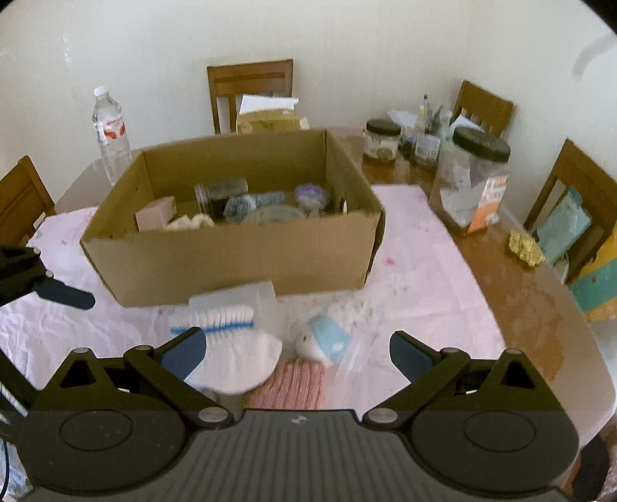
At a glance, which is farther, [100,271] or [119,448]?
[100,271]

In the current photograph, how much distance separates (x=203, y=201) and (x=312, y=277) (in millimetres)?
187

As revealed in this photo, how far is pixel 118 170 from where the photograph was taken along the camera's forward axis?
0.475m

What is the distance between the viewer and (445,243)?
35.8cm

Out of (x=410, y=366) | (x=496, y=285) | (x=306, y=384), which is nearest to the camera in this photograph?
(x=410, y=366)

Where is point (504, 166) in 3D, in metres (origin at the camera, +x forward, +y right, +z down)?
(0.299, 0.279, -0.133)

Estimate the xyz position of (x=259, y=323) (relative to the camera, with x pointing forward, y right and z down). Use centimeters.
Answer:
(23.1, -3.2, 4.8)

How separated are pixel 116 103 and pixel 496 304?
2.311 feet

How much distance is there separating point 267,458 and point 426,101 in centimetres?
58.5

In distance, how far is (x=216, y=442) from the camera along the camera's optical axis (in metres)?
0.044

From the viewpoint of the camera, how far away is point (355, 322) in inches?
10.86

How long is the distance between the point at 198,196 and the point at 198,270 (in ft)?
0.491

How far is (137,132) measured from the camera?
3.765ft

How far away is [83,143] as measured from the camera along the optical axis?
110.8cm

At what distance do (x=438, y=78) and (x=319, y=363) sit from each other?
1.485 metres

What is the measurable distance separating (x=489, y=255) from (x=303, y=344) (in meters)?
0.306

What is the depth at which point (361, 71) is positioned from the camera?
1.070 m

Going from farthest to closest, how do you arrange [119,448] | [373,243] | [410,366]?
1. [373,243]
2. [410,366]
3. [119,448]

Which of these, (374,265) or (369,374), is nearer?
(369,374)

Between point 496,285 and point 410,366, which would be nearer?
point 410,366

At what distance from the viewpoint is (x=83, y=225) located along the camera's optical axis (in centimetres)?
39.1

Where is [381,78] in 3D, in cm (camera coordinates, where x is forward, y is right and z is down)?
(109.8, 38.8, -86.7)

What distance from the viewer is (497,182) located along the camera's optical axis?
12.33 inches
